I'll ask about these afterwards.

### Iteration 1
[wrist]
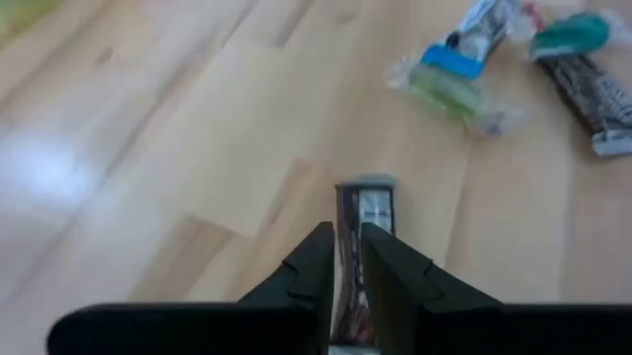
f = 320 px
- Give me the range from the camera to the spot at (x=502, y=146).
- 167 mm
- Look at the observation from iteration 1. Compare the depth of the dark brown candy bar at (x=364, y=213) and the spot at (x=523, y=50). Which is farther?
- The spot at (x=523, y=50)
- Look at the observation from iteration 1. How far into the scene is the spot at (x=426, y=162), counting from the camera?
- 167 mm

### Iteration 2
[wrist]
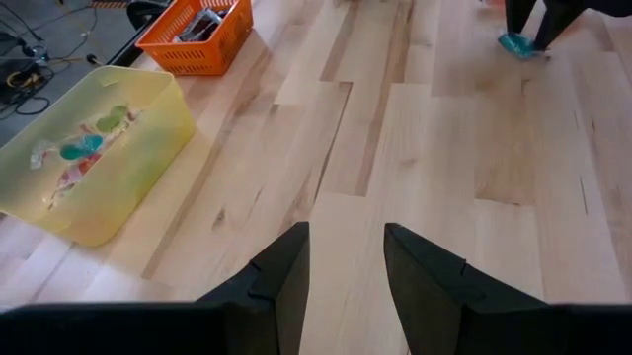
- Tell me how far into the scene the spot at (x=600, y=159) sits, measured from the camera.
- 262 mm
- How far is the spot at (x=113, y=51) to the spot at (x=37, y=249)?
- 2833 mm
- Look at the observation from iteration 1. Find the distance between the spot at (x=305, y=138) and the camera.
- 181 mm
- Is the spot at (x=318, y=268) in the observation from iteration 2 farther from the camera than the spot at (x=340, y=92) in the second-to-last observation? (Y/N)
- Y
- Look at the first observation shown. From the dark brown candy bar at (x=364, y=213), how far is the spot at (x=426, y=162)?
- 47 mm
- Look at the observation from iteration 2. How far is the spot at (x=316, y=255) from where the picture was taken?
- 257 mm
